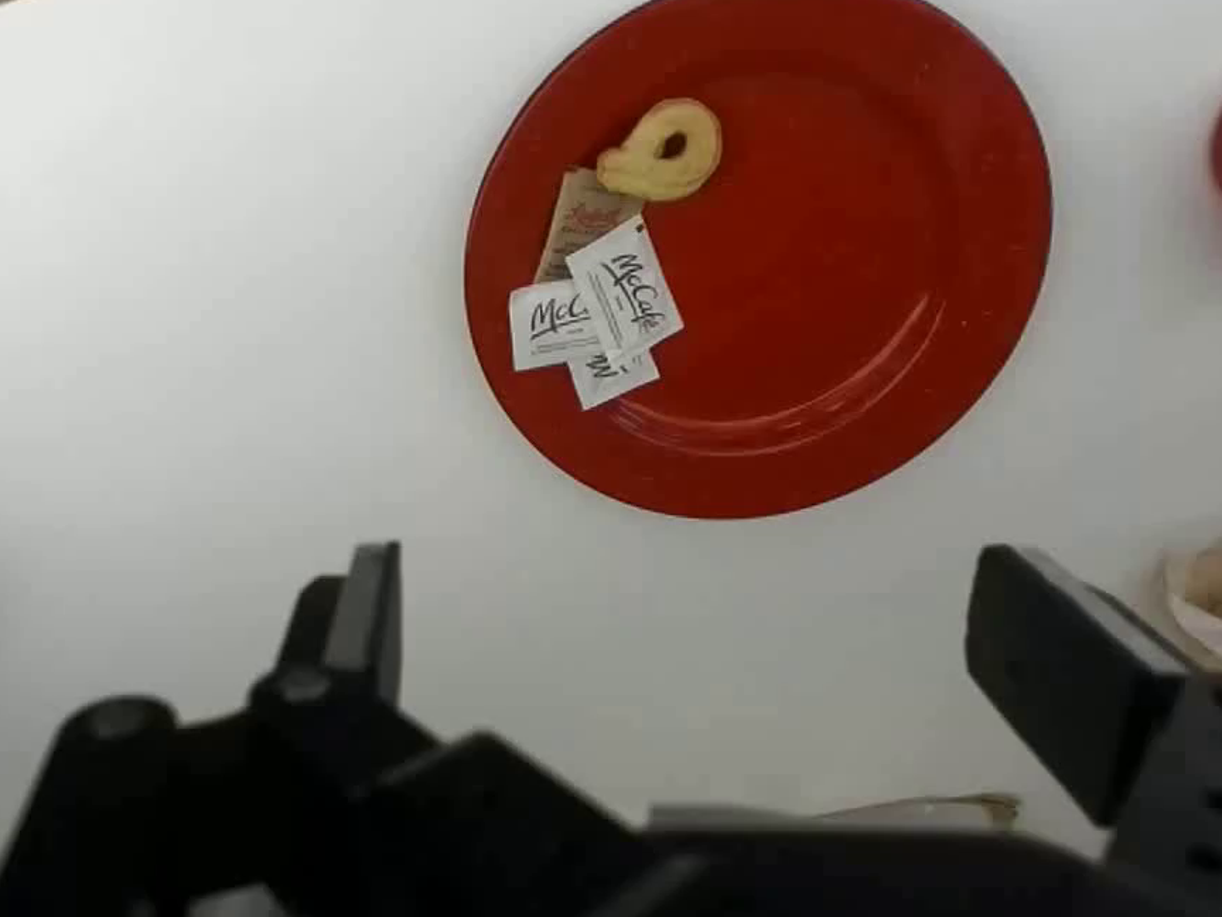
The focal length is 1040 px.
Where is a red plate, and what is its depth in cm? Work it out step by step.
Pixel: (857, 239)
Edge pixels: (546, 455), (968, 33)
Size in the image = √((968 - 546)² + (455 - 33)²) = 597 px
Physical size ≈ 25.9 cm
Depth = focal length × physical size / size in the image = 1040 × 25.9 / 597 = 45.1 cm
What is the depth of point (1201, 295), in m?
0.49
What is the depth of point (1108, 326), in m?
0.50
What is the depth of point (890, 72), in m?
0.43
